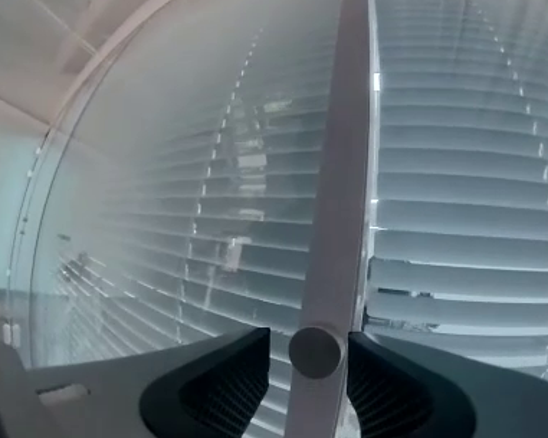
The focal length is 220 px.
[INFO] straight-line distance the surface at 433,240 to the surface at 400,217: 2.9 cm
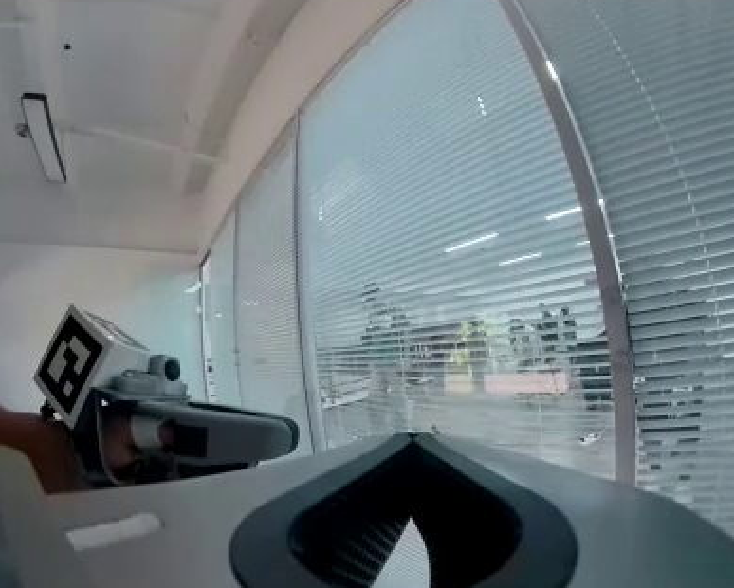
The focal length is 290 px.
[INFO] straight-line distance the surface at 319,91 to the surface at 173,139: 248.7 cm
